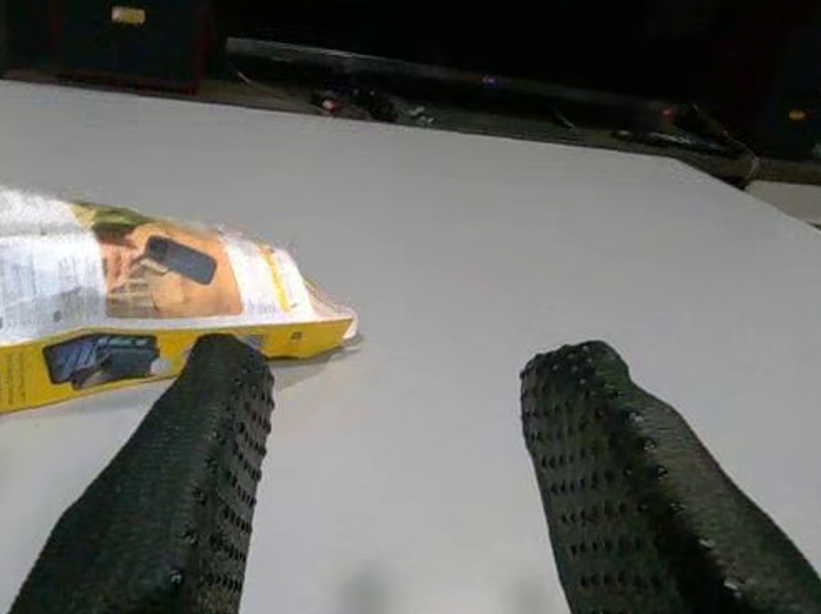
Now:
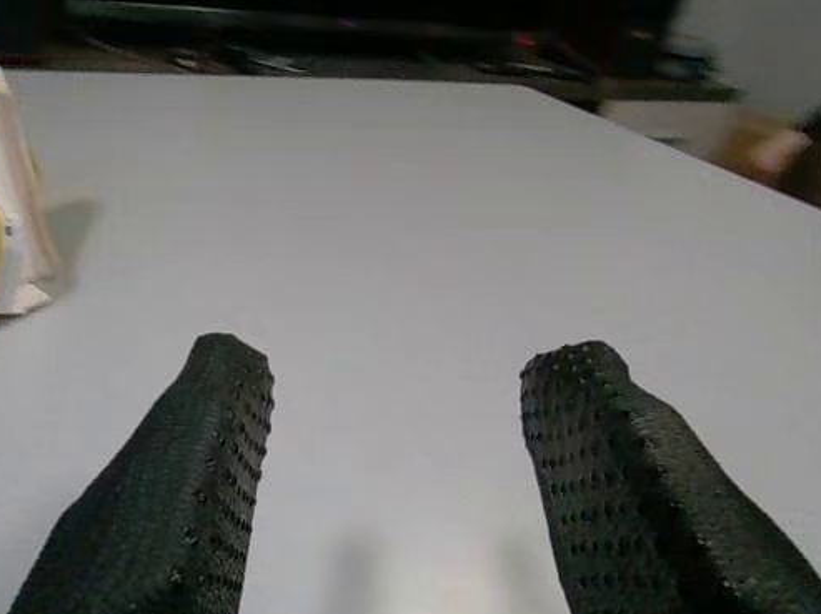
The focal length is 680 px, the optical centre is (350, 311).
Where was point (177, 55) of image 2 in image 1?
[321, 97]
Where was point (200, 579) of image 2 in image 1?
on the gripper
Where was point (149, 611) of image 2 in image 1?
on the gripper
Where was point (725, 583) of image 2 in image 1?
on the gripper
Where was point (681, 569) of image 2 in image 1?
on the gripper
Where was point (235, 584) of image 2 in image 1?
on the gripper
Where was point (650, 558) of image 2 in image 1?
on the gripper
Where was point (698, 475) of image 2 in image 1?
on the gripper
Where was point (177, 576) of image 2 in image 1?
on the gripper
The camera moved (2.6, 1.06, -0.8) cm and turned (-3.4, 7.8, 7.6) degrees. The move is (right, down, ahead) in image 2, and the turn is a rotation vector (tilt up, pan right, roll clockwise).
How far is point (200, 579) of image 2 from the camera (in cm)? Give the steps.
Match in image 1: it moves with the camera, so can't triangulate
Estimated depth ~ 6.5 cm
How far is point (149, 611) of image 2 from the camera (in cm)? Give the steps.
Match in image 1: it moves with the camera, so can't triangulate
Estimated depth ~ 5.7 cm
